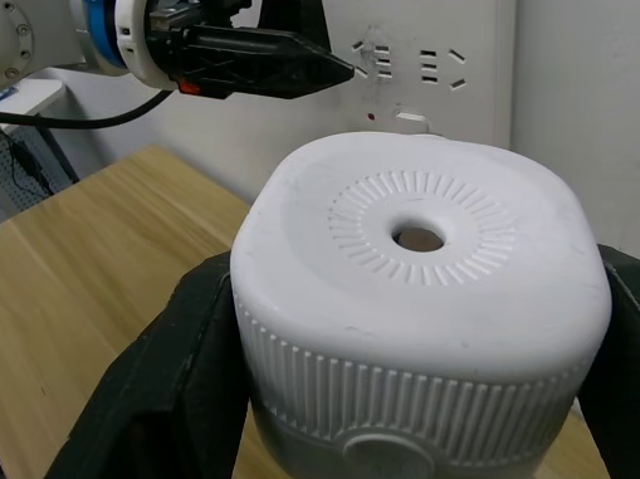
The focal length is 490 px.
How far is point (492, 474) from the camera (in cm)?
7.0
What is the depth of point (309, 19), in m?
0.281
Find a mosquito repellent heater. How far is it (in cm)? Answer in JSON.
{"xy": [423, 282], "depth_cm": 7.0}
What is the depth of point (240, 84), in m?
0.236
